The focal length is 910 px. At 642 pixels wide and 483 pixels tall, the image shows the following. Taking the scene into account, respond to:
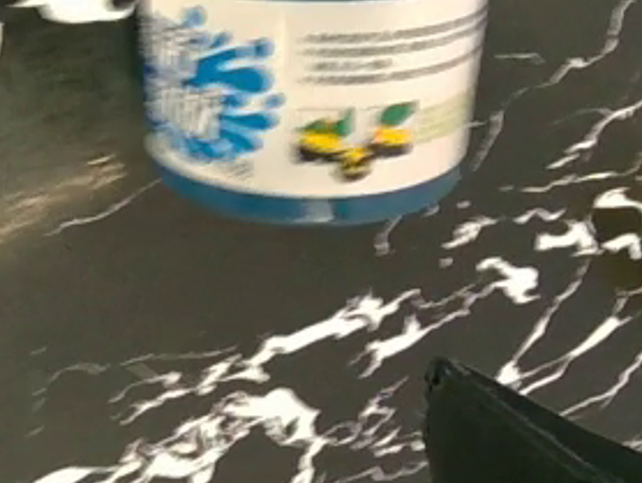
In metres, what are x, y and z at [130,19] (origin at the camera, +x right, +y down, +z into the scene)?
(-0.043, -0.050, 0.202)

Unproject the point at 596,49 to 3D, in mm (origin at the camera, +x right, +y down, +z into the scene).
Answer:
(70, -49, 249)

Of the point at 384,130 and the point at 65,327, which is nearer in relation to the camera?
the point at 384,130

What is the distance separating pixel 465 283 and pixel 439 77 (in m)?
0.116

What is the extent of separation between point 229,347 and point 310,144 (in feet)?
0.348

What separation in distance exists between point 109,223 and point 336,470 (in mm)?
115

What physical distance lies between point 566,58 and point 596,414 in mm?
127

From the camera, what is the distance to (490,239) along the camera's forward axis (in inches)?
10.47

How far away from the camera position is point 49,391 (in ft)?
0.784

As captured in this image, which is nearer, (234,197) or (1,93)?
(234,197)

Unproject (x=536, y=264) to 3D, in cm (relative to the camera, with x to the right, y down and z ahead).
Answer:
(6.1, 0.7, 27.6)

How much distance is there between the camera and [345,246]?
0.822 ft

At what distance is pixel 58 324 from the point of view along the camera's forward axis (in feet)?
0.758

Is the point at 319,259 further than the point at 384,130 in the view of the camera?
Yes

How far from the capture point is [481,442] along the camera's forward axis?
0.414 feet

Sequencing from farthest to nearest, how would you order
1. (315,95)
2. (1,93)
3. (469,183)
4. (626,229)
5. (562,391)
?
(562,391) > (626,229) > (469,183) > (1,93) > (315,95)

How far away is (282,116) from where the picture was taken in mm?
158

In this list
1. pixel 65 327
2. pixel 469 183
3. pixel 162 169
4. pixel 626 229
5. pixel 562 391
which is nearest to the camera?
pixel 162 169

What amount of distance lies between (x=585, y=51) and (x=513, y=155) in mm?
32

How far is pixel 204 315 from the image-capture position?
9.64 inches

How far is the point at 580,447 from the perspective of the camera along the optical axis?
10.7 cm

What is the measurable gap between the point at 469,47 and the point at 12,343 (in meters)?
0.136

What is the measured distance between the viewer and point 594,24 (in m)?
0.246
